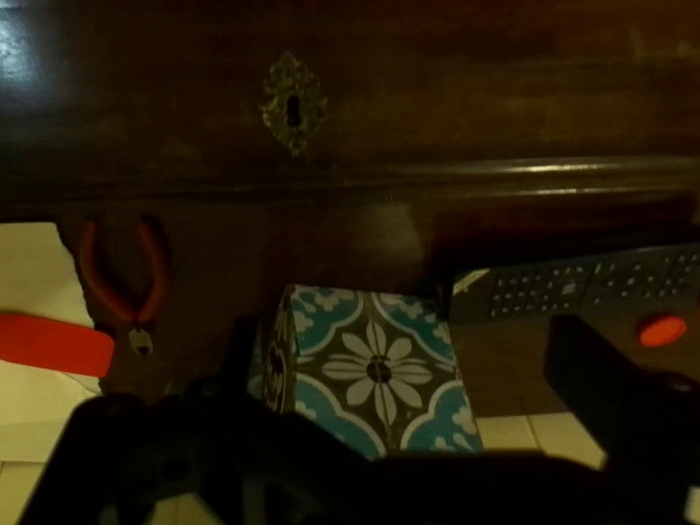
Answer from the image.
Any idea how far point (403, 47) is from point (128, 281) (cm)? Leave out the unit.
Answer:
20.8
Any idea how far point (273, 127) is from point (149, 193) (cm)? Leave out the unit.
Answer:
7.7
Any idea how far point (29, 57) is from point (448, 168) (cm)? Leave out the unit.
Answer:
20.6
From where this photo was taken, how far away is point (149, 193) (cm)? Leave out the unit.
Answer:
27.7
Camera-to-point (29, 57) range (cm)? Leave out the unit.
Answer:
22.1
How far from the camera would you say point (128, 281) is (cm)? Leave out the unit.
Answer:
32.0
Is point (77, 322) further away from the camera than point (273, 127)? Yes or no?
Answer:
yes
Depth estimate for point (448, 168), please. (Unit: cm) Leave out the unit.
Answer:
29.0
